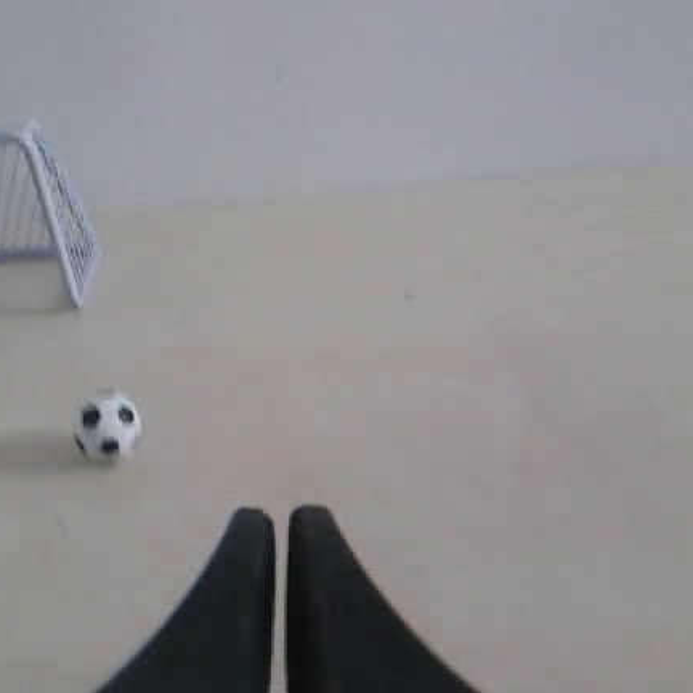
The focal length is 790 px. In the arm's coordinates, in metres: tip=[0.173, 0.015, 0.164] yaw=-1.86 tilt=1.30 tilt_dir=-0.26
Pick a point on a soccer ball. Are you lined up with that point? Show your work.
Soccer ball: pixel (108, 424)
Going straight down, the gripper lands: below the image
Offset right in the image ≈ -0.108 m
Offset up in the image ≈ 0.236 m
Image right, in the arm's axes = (cos(yaw), sin(yaw)) = (cos(-1.86), sin(-1.86)) = (-0.285, -0.958)
Image up, in the arm's axes = (-sin(yaw), cos(yaw)) = (0.958, -0.285)
Move = offset right × image right + offset up × image up = -0.108 × (-0.285, -0.958) + 0.236 × (0.958, -0.285) = (0.257, 0.036) m
Goal = tip + move = (0.173, 0.015) + (0.257, 0.036) = (0.430, 0.051) m
Distance to move = √(0.257² + 0.036²) = 0.260 m
Lined up (within 0.02 m)? 0.260 ≥ 0.02, so no
